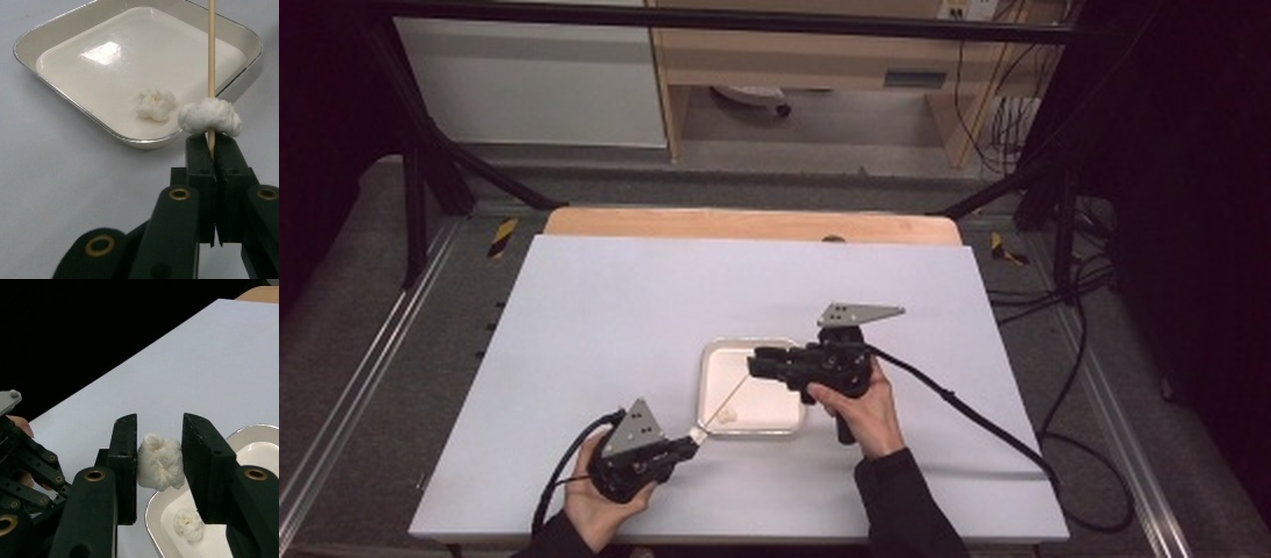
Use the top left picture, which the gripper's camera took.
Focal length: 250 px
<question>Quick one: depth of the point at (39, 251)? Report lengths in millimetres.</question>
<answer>roughly 132 mm</answer>
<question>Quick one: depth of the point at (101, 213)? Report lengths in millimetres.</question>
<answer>roughly 140 mm</answer>
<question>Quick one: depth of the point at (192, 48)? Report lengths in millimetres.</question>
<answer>roughly 216 mm</answer>
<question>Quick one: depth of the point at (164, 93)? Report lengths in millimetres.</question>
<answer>roughly 170 mm</answer>
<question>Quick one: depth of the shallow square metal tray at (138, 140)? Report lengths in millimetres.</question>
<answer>roughly 143 mm</answer>
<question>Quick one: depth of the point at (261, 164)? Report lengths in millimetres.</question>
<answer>roughly 148 mm</answer>
